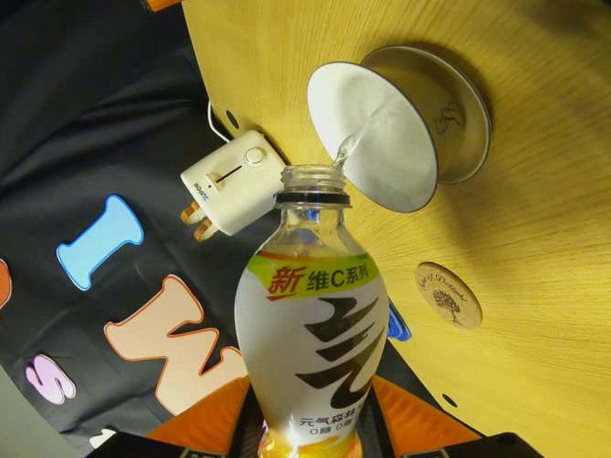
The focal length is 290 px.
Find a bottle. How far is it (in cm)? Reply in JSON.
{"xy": [311, 290], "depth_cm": 8.3}
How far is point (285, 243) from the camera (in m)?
0.095
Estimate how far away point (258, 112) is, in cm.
41.2
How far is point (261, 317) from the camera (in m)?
0.086
